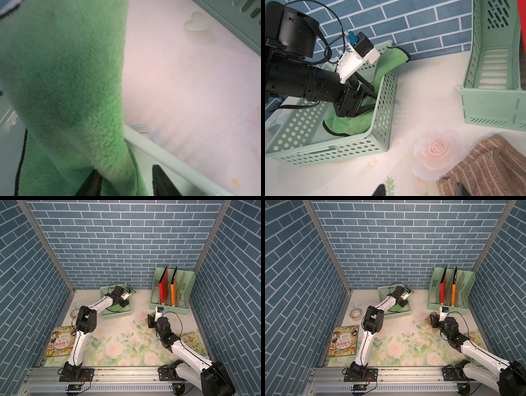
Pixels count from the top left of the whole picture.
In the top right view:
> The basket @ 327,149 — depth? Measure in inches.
About 12.4 in.
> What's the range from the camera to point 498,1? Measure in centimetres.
About 33.5 cm.
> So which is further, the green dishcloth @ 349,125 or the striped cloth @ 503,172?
The green dishcloth.
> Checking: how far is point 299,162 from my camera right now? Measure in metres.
About 0.382 m.
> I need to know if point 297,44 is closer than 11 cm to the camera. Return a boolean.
False
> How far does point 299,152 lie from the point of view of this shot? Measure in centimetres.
About 32.0 cm.
